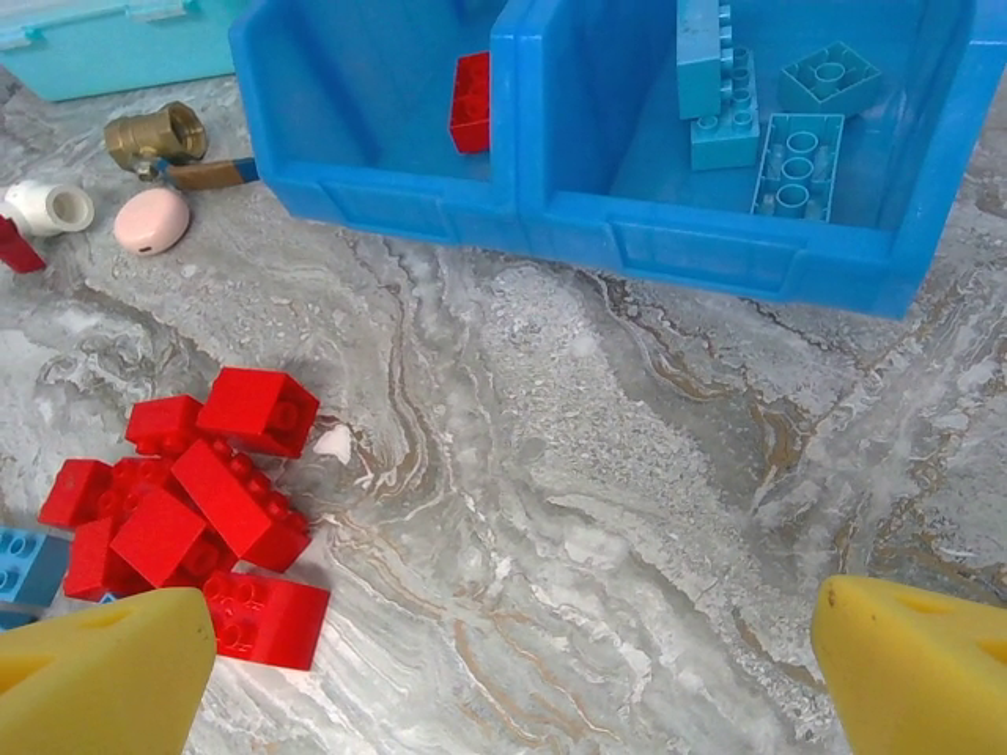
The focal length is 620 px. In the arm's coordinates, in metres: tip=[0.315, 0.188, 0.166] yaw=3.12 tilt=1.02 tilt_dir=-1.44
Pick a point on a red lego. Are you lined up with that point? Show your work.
Red lego: at (268, 620)
Spot straight below the gripper: (621, 692)
Offset right in the picture ~ -0.132 m
Offset up in the picture ~ 0.028 m
Picture right, in the arm's axes = (cos(yaw), sin(yaw)) = (cos(3.12), sin(3.12)) = (-1.000, 0.022)
Picture up, in the arm's axes = (-sin(yaw), cos(yaw)) = (-0.022, -1.000)
Move = offset right * picture right + offset up * picture up = -0.132 * (-1.000, 0.022) + 0.028 * (-0.022, -1.000) = (0.131, -0.031) m
Goal = tip + move = (0.315, 0.188) + (0.131, -0.031) = (0.446, 0.157) m
Length of the move = sqrt(0.131**2 + (-0.031)**2) = 0.135 m
Lined up (within 0.02 m)? 0.135 >= 0.02, so no
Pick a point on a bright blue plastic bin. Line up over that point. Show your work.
Bright blue plastic bin: at (586, 181)
Spot straight below the gripper: (621, 692)
Offset right in the picture ~ 0.012 m, ignoring height (the point only appears left of the landing spot because of the viewpoint)
Offset up in the picture ~ 0.210 m
Picture right, in the arm's axes = (cos(yaw), sin(yaw)) = (cos(3.12), sin(3.12)) = (-1.000, 0.022)
Picture up, in the arm's axes = (-sin(yaw), cos(yaw)) = (-0.022, -1.000)
Move = offset right * picture right + offset up * picture up = 0.012 * (-1.000, 0.022) + 0.210 * (-0.022, -1.000) = (-0.017, -0.210) m
Goal = tip + move = (0.315, 0.188) + (-0.017, -0.210) = (0.298, -0.022) m
Length of the move = sqrt((-0.017)**2 + (-0.210)**2) = 0.211 m
Lined up already (within 0.02 m)? 0.211 >= 0.02, so no
